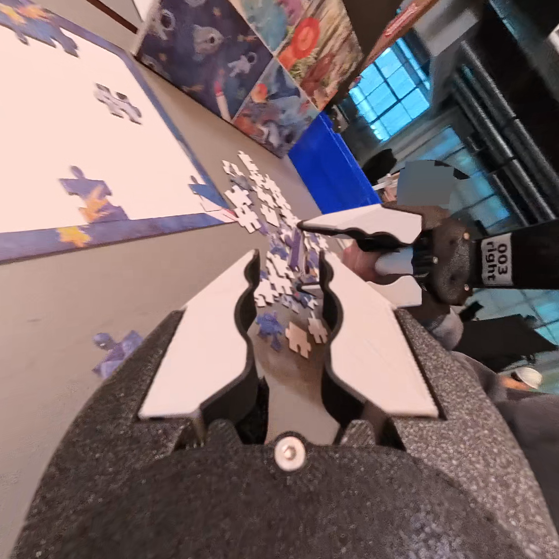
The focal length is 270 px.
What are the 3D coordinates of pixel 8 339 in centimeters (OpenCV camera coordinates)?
(-10.9, 2.5, 11.6)

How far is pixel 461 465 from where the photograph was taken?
5.1cm

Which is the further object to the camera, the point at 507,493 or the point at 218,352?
the point at 218,352

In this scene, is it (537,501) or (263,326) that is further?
(263,326)

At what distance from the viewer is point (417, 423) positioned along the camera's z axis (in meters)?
0.06

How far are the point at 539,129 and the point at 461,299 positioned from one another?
19.847 feet

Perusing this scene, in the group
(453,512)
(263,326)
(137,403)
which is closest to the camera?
(453,512)

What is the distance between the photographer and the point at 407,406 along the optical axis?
6.2 centimetres

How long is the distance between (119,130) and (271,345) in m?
0.22

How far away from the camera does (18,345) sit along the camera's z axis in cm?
11.8

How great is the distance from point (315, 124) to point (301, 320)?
1.494ft

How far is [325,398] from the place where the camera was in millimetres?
80

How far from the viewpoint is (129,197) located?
0.20 metres

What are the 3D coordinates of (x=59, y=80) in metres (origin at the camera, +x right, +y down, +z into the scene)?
(-0.160, -0.146, 0.207)

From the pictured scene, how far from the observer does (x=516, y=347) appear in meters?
0.99

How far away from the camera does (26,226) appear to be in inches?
5.58

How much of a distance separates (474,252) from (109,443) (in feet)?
0.88

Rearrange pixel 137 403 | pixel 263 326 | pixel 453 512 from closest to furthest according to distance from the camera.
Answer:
pixel 453 512 < pixel 137 403 < pixel 263 326

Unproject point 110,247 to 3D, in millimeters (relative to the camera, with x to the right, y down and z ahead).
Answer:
(-103, -20, 172)

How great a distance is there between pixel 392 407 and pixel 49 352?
14.1 centimetres

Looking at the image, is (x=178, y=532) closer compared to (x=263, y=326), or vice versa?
(x=178, y=532)

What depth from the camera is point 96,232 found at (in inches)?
6.62
